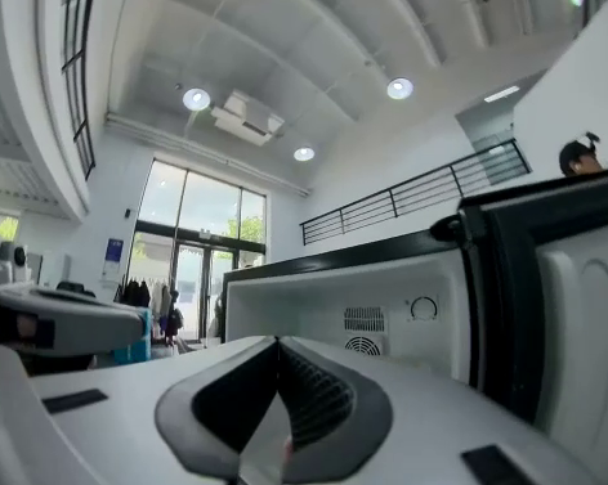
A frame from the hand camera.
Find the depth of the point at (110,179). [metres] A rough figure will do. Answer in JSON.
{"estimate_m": 2.5}
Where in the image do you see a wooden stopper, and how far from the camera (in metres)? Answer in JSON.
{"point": null, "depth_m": null}
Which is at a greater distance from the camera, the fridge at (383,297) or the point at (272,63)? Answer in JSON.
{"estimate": "point at (272,63)"}
